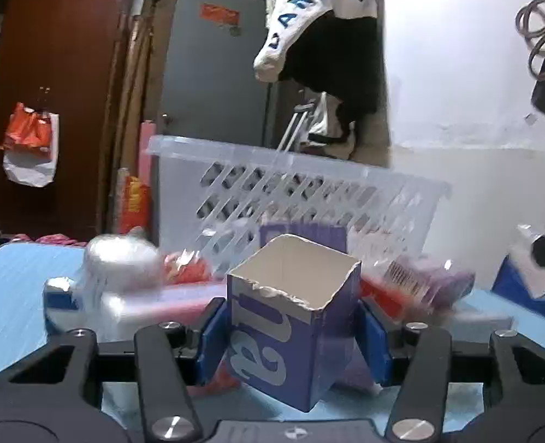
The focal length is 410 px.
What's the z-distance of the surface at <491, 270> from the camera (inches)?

35.3 inches.

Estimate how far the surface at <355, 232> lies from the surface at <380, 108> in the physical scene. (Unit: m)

1.216 meters.

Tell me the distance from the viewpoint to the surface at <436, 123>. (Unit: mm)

1139 millimeters.

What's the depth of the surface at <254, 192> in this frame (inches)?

12.6 inches.

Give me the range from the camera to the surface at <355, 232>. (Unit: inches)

13.8 inches.

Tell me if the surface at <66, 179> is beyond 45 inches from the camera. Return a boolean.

True

